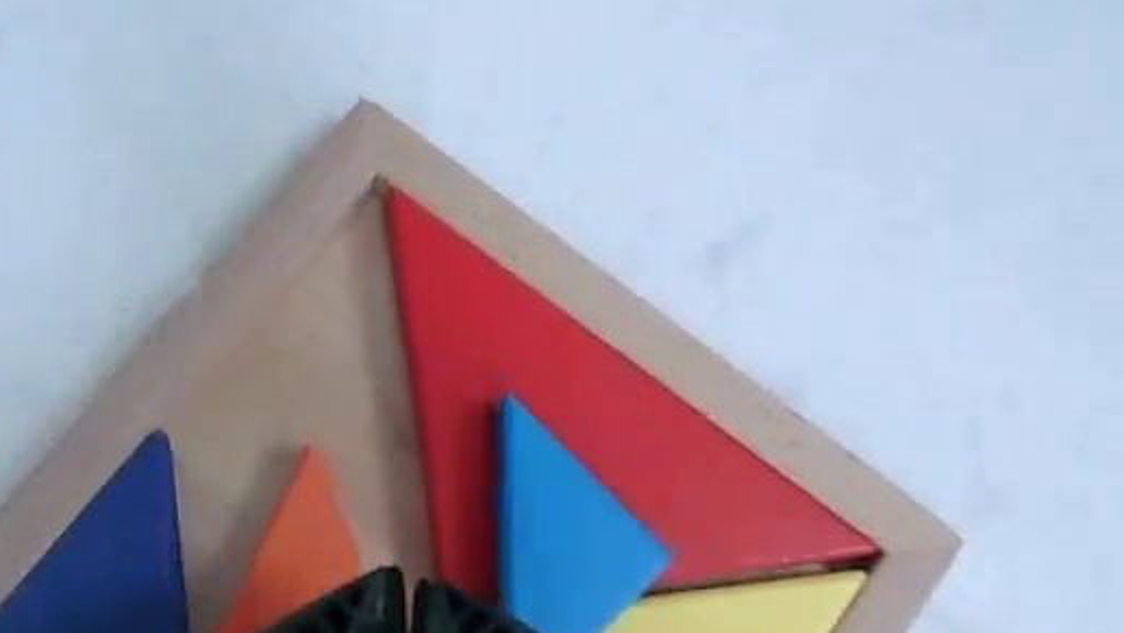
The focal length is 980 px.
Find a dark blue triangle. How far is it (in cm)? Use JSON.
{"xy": [81, 614], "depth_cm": 14.2}
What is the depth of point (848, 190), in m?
0.172
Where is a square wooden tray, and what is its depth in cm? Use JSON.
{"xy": [125, 377], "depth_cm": 15.0}
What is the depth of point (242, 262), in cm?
15.5
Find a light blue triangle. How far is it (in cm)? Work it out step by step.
Location: (559, 538)
Edges: (498, 572), (594, 475)
Size in pixels = √((594 − 498)² + (572 − 475)²) = 136 px
Actual size ≈ 2.1 cm
Distance = focal length × actual size ÷ size in pixels = 980 × 2.1 ÷ 136 = 15.1 cm
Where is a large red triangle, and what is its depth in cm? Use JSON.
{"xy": [603, 396], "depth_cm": 15.4}
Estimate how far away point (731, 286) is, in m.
0.167
